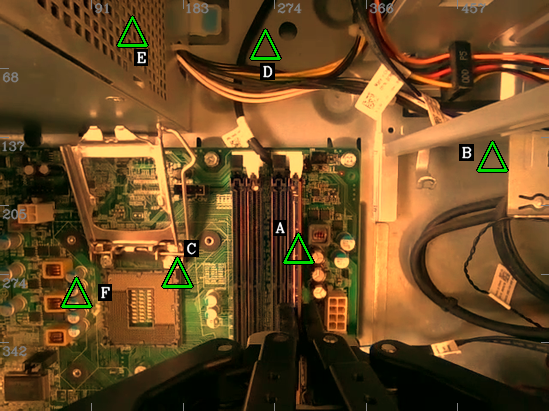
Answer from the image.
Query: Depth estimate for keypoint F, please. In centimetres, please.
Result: 17.6
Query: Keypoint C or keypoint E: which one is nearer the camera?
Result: keypoint E
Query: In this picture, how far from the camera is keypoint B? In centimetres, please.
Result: 19.2
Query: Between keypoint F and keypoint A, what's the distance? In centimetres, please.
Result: 11.8
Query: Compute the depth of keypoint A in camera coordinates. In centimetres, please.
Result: 17.0
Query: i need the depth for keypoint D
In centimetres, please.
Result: 18.4
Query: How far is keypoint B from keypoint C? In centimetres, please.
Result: 18.9
